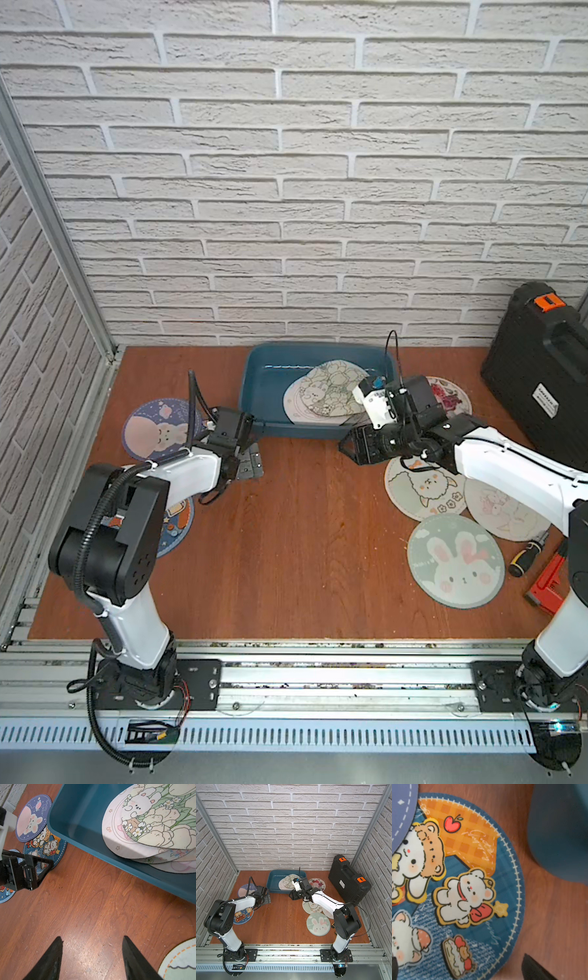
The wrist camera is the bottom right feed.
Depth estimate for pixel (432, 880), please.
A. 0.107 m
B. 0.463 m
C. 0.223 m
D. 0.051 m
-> A
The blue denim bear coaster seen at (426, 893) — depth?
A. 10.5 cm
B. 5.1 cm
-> A
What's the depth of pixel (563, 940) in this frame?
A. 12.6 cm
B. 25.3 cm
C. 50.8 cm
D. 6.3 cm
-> A
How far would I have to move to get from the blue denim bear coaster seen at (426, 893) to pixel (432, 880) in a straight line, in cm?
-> 1.2 cm
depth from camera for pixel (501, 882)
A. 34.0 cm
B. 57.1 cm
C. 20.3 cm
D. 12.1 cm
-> D
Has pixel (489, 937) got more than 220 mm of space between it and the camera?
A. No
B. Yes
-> A
